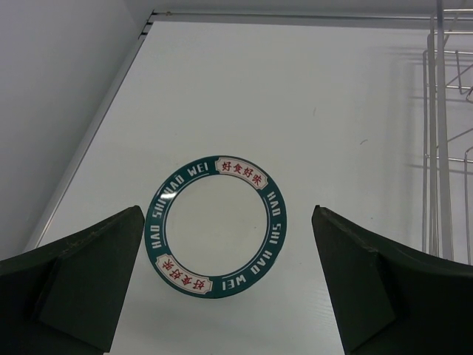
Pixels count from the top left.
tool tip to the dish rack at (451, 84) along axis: 0.273 metres
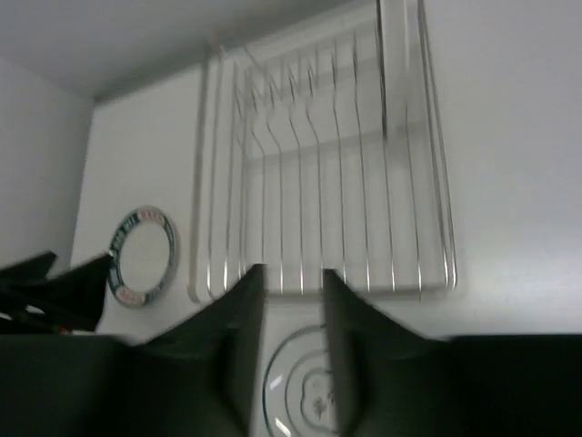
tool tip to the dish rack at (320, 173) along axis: 0.306 metres
